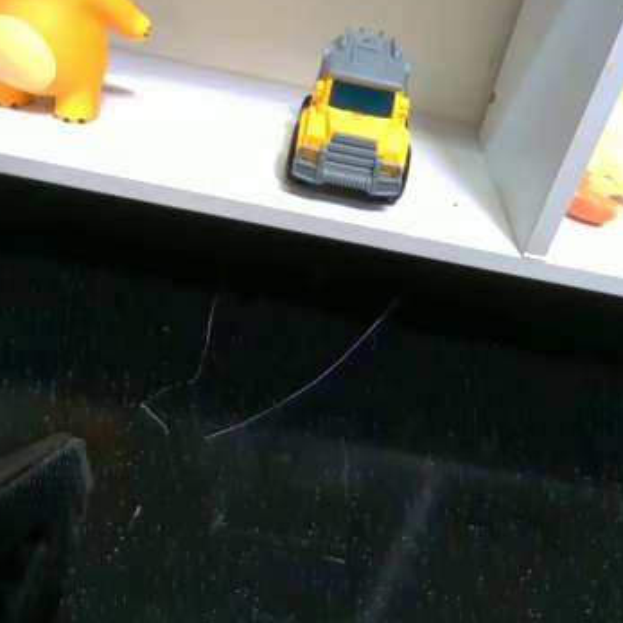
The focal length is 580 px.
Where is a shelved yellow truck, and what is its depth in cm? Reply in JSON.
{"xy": [350, 149], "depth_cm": 27.9}
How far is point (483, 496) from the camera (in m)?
0.294
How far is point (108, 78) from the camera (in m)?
0.386
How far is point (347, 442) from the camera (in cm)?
30.6
